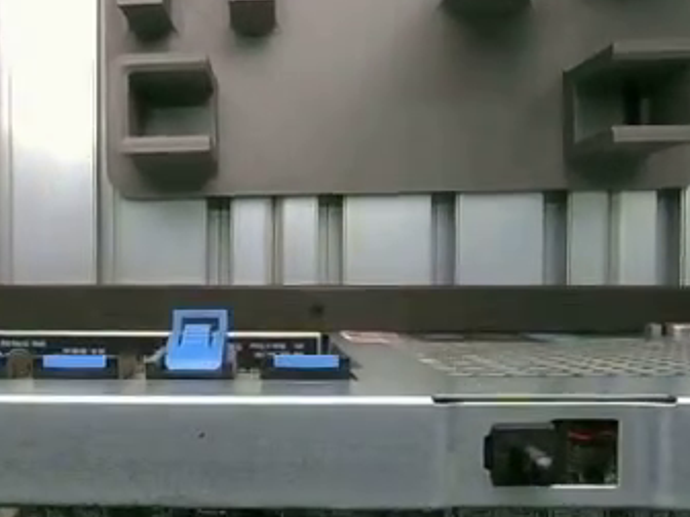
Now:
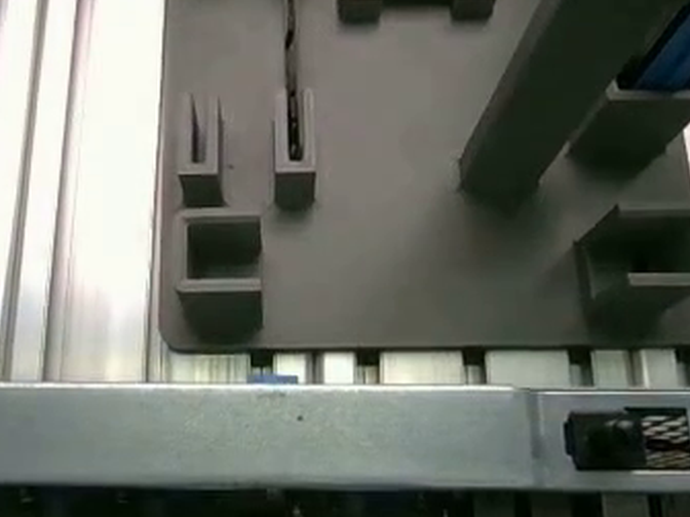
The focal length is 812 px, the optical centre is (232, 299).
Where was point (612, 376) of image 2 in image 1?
[588, 217]
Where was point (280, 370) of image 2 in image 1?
[238, 216]
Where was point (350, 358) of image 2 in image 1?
[312, 204]
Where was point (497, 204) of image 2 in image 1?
[482, 26]
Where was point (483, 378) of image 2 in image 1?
[452, 220]
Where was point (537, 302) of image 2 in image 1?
[514, 142]
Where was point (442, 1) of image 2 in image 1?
out of view
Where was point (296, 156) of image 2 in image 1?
out of view
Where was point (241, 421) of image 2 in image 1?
[141, 437]
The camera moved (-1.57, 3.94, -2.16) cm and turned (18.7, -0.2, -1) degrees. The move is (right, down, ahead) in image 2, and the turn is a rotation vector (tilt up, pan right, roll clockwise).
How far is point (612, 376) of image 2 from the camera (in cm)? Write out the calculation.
Match in image 1: (588, 217)
Lens distortion: small
With the camera's turn undone = (588, 217) rotated by (-18.7, 0.2, 1) degrees = (598, 492)
Parallax in y = 492 - 376 = 116 px
Pixels from centre = 492 - 299 = 193 px
Depth = (focal length * move down - pixels from centre * move ahead) / parallax = (812 * 3.94 - 193 * (-2.16)) / 116 = (3199.28 - (-416.88)) / 116 = 3616.16 / 116 = 31.2 cm
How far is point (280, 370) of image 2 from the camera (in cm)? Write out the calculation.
Match in image 1: (238, 216)
Lens distortion: small
With the camera's turn undone = (238, 216) rotated by (-18.7, 0.2, 1) degrees = (240, 485)
Parallax in y = 485 - 370 = 115 px
Pixels from centre = 485 - 299 = 186 px
Depth = (focal length * move down - pixels from centre * move ahead) / parallax = (812 * 3.94 - 186 * (-2.16)) / 115 = (3199.28 - (-401.76)) / 115 = 3601.04 / 115 = 31.3 cm
